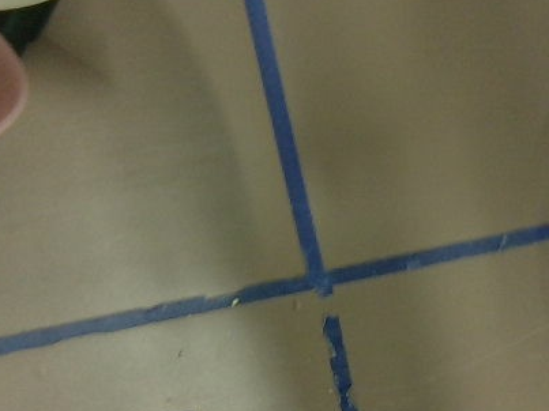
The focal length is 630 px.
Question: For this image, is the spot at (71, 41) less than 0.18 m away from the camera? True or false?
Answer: False.

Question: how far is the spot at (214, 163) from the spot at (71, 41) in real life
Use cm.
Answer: 10.4 cm.

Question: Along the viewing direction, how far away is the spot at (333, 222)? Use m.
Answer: 0.379 m.

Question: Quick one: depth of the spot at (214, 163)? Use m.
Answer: 0.375 m.

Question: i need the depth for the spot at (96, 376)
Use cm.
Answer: 40.1 cm.

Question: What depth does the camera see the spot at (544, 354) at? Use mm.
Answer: 392 mm.

